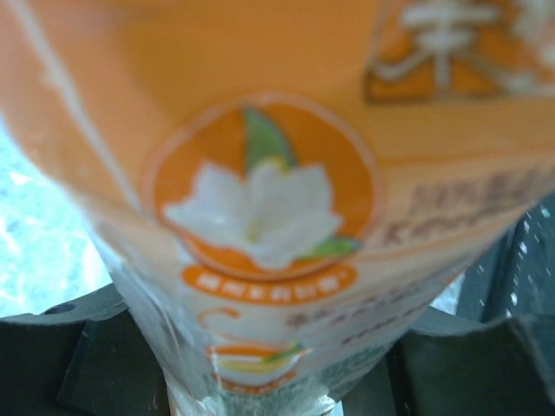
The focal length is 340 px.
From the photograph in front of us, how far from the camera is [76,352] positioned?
2.41 inches

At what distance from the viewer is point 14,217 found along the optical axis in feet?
1.084

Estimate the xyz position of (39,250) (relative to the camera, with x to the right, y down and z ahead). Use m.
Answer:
(-0.224, 0.039, 0.318)

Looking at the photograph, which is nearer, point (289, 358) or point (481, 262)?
point (289, 358)

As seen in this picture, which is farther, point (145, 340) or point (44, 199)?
point (44, 199)

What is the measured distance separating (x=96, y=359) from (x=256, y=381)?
1.27 inches

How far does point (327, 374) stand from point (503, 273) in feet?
0.799

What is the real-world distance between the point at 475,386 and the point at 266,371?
0.113 ft

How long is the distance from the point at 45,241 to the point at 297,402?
1.085 ft

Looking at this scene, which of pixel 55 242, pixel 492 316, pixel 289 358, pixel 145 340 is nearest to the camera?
pixel 289 358

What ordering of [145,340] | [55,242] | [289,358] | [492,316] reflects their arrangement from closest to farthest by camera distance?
[289,358], [145,340], [492,316], [55,242]

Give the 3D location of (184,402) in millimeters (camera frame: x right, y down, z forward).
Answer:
(-25, 53, 92)

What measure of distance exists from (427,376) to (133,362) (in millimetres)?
65

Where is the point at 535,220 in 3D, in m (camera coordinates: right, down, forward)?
(0.196, 0.008, 0.253)

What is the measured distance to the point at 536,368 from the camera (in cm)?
3.6

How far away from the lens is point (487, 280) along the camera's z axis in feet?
0.834

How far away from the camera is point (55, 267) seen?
31.1cm

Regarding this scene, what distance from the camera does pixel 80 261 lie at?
1.011 feet

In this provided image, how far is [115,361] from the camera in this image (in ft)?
0.240

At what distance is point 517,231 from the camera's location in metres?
0.255

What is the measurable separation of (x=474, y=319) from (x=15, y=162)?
0.446 meters

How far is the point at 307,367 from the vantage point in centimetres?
6.5

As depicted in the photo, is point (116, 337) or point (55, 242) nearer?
point (116, 337)
